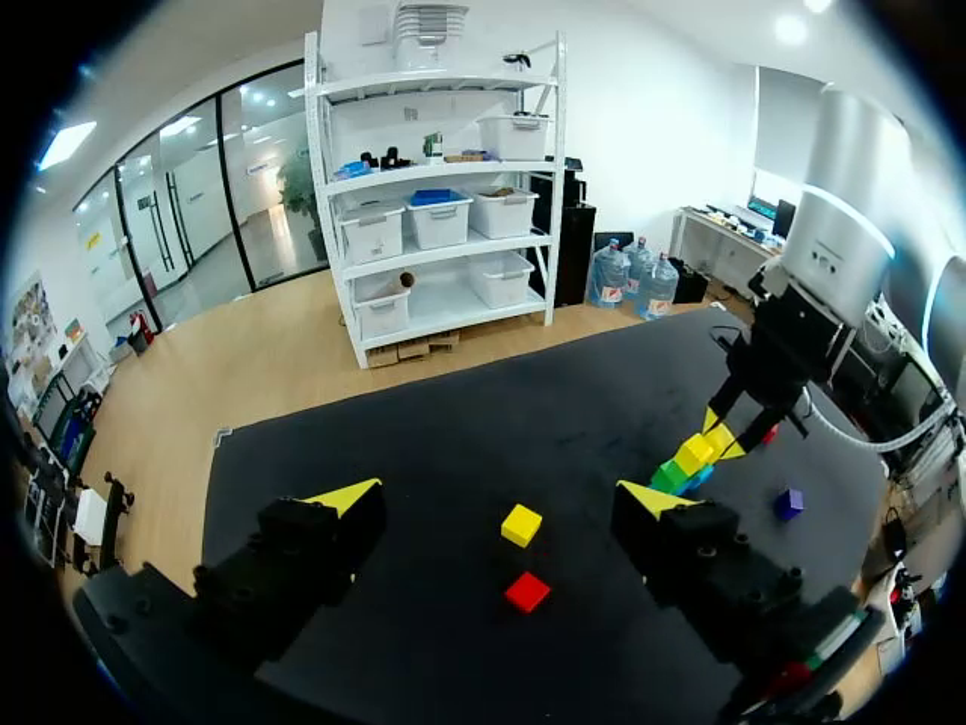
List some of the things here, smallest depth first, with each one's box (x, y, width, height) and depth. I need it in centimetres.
- red cube: [504, 572, 47, 41], 23.3 cm
- yellow cube: [673, 433, 41, 44], 27.6 cm
- yellow cube: [705, 423, 30, 41], 28.3 cm
- yellow cube: [501, 504, 41, 44], 28.8 cm
- green cube: [651, 459, 37, 36], 29.0 cm
- white plastic bin: [477, 115, 72, 45], 115.4 cm
- white metal shelf: [325, 162, 229, 33], 118.9 cm
- white plastic bin: [338, 202, 67, 62], 123.9 cm
- white plastic bin: [406, 193, 66, 56], 134.8 cm
- white metal shelf: [343, 230, 209, 49], 137.9 cm
- white plastic bin: [353, 272, 58, 66], 144.9 cm
- white plastic bin: [469, 189, 70, 50], 146.6 cm
- white plastic bin: [469, 252, 65, 56], 168.6 cm
- white metal shelf: [362, 279, 184, 71], 176.6 cm
- large water bottle: [637, 252, 42, 68], 186.0 cm
- large water bottle: [623, 236, 35, 63], 192.8 cm
- large water bottle: [589, 239, 42, 69], 199.4 cm

